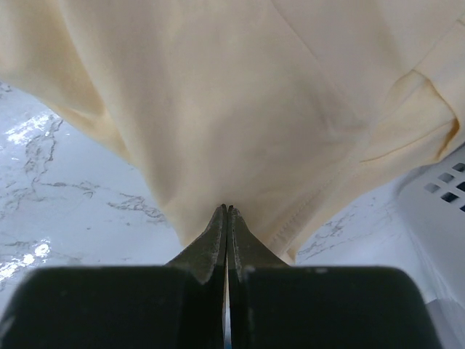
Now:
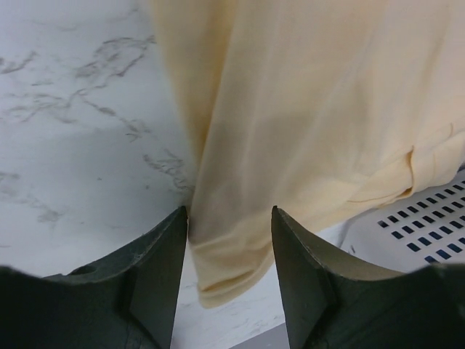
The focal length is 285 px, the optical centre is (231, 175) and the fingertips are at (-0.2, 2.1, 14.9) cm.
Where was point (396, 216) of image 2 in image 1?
[451, 172]
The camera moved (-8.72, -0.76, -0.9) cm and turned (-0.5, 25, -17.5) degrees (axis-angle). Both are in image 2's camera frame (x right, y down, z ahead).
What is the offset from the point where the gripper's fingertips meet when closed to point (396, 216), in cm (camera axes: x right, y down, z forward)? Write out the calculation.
Same point in image 1: (451, 172)
Lens distortion: small
Without the rotation = (451, 172) rotated by (0.5, -25, 17.5) degrees = (290, 207)
Disparity in x = 290 - 396 = -106 px
Pixels from centre = 290 - 231 = 59 px
Depth = (focal length * move right - pixels from centre * move ahead) / disparity = (285 * (-8.72) - 59 * (-0.9)) / (-106) = (-2485.2 - (-53.1)) / (-106) = -2432.1 / (-106) = 22.9 cm
Right of the camera ≈ 13.4 cm
Down from the camera ≈ 3.4 cm
Offset = (right, down, depth) - fingertips = (13.4, 3.4, 22.9) - (-0.2, 2.1, 14.9) = (13.6, 1.3, 8.0) cm
Would closing now pinch that exact spot? no
